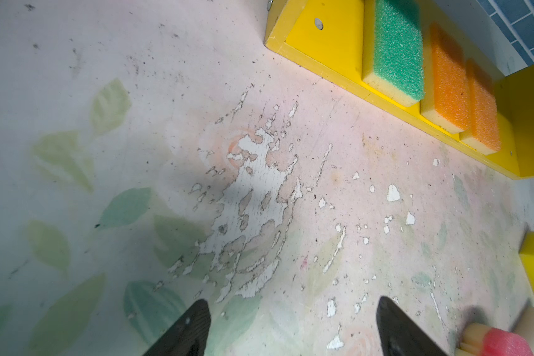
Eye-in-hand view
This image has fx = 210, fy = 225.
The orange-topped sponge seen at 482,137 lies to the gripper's right.
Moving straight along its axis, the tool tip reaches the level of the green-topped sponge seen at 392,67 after 16.2 cm.
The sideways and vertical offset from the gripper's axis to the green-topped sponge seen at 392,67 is 9.8 cm to the right and 9.1 cm up.
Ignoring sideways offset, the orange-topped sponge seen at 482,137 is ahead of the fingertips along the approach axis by 21.3 cm.
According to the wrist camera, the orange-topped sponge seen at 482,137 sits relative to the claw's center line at 1.6 cm up.
